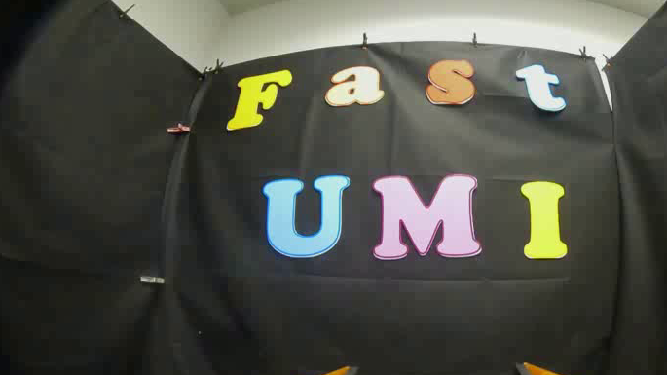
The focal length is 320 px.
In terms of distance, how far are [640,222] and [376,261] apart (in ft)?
3.38

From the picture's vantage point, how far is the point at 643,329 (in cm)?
58.6

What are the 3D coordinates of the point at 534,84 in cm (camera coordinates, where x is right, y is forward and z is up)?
(94.4, 131.5, 65.2)

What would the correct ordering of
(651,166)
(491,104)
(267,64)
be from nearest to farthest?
(651,166) → (491,104) → (267,64)

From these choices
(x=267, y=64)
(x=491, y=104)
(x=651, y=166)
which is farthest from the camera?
(x=267, y=64)

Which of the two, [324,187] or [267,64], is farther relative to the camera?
[267,64]

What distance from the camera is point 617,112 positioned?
1.07m

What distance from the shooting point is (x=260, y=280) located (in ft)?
3.77

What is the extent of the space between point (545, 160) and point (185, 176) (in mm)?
1652

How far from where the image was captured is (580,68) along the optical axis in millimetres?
1306

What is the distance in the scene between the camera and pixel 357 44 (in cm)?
170.8

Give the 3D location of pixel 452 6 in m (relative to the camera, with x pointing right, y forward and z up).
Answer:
(0.655, 1.778, 1.479)

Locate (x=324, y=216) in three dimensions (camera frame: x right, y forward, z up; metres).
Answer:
(-0.034, 1.184, -0.121)

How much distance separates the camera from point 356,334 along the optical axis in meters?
0.97

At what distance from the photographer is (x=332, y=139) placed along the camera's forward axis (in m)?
1.37

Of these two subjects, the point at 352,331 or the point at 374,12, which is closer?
the point at 352,331

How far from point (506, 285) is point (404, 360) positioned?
18.14 inches

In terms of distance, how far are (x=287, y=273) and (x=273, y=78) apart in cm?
120.6

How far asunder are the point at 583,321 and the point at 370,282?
2.626ft

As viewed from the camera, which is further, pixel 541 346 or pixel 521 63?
pixel 521 63

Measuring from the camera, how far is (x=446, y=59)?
149.0cm

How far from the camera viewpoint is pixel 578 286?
823mm

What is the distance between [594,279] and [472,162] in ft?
2.32
